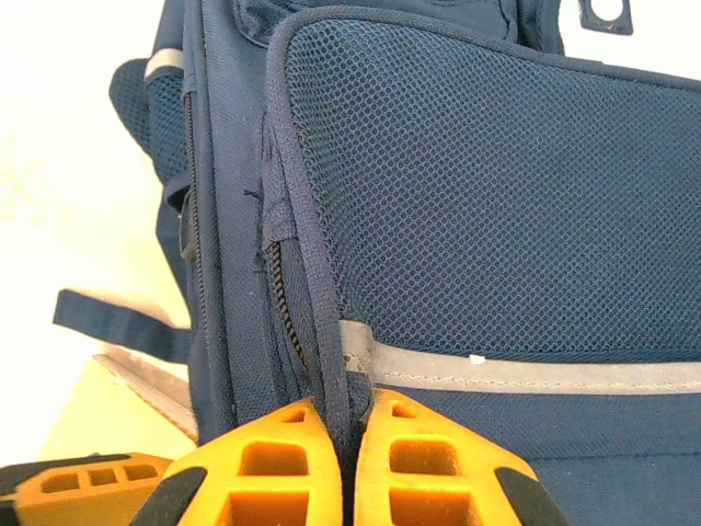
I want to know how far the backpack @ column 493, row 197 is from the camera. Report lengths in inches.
5.2 inches
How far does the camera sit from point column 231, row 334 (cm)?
11.4 centimetres
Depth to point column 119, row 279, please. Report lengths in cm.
29.2 centimetres
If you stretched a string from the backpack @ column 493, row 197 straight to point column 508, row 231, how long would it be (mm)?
11 millimetres
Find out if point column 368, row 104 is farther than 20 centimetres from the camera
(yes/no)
no
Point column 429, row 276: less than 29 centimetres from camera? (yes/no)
yes
